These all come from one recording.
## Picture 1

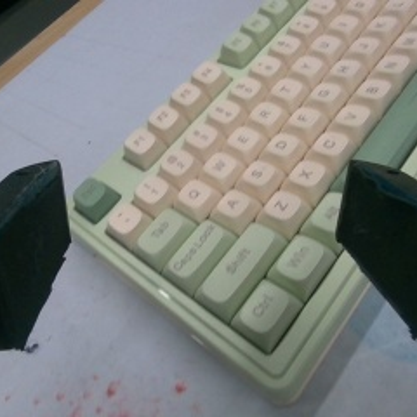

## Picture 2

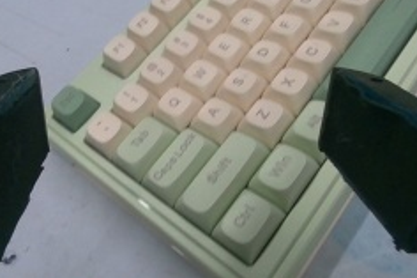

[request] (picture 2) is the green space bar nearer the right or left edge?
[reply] right
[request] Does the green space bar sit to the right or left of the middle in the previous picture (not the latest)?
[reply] right
